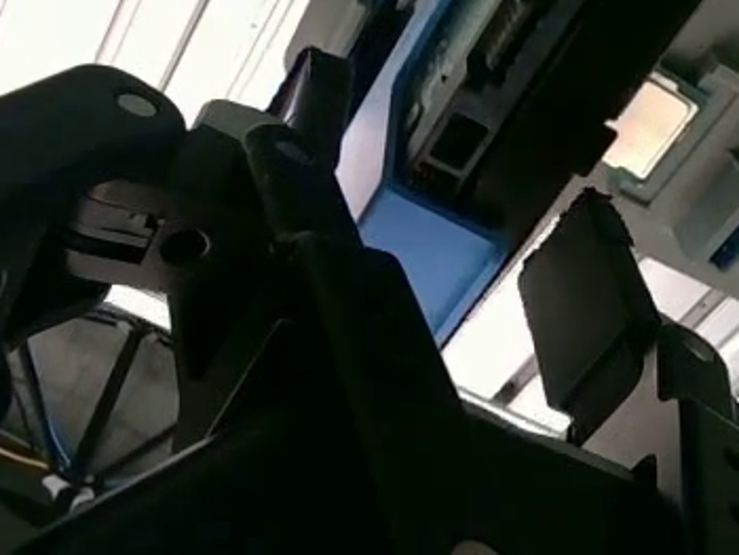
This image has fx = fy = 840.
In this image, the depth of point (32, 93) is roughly 95 mm.
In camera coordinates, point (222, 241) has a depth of 102 mm.
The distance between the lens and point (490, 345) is 345 mm.
